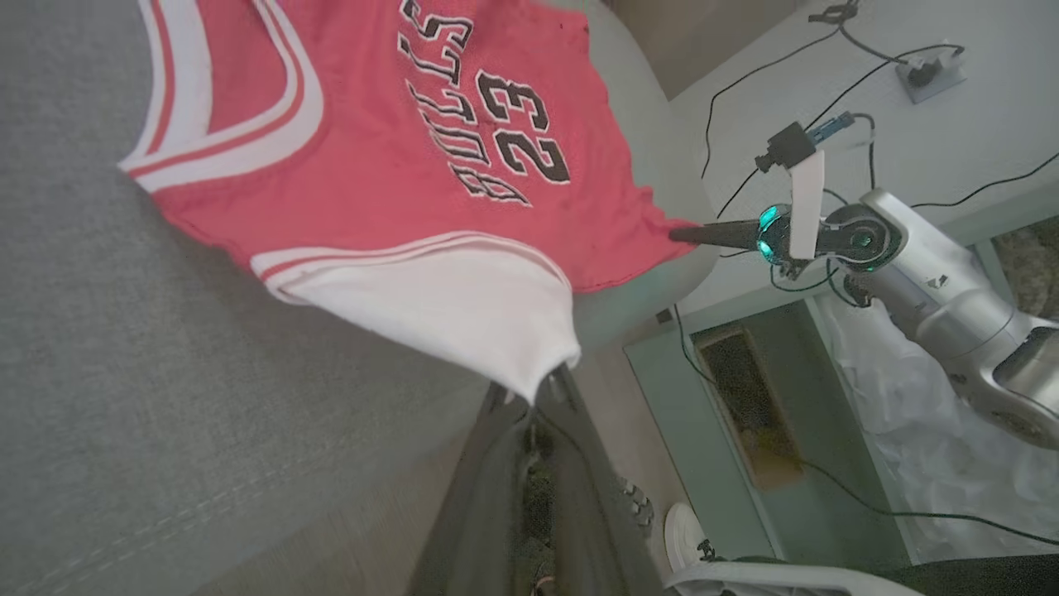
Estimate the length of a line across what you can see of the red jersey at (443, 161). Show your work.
Actual size: about 39.8 cm
Edges: (151, 44), (678, 256)
Size in pixels = sqrt((678 - 151)^2 + (256 - 44)^2) = 568 px
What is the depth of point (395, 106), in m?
0.222
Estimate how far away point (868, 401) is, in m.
0.798
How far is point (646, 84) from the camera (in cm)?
66.5
